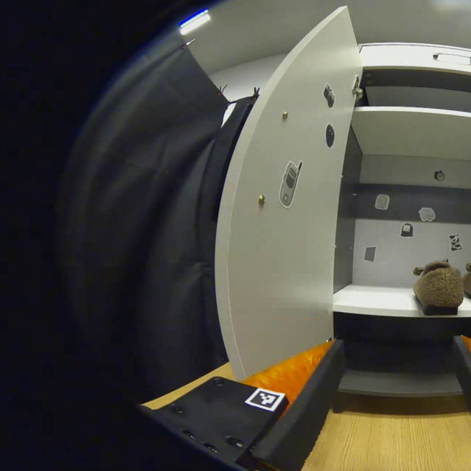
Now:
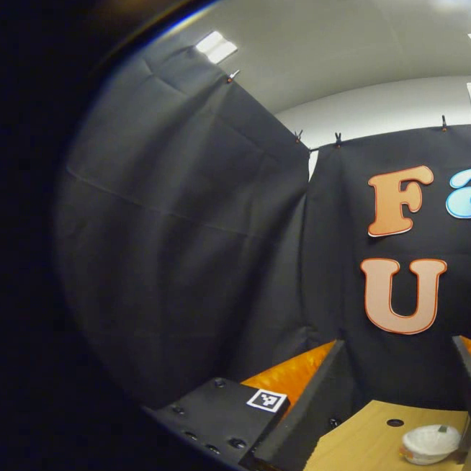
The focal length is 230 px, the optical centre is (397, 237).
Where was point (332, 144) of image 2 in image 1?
[249, 97]
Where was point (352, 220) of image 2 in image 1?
hidden
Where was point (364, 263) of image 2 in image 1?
hidden
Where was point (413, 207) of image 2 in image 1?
hidden
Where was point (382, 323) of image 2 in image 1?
hidden
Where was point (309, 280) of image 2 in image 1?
[204, 217]
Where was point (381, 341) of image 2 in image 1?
hidden
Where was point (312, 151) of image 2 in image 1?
[231, 103]
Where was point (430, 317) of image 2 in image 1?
hidden
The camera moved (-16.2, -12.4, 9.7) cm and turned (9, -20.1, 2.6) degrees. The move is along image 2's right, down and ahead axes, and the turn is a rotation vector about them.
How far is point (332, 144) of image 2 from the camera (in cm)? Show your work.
In image 1: (249, 97)
Lens distortion: too large to triangulate
Depth by eye ≈ 111.5 cm
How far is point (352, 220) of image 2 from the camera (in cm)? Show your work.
In image 1: hidden, so can't triangulate
Depth by eye ≈ 94.6 cm
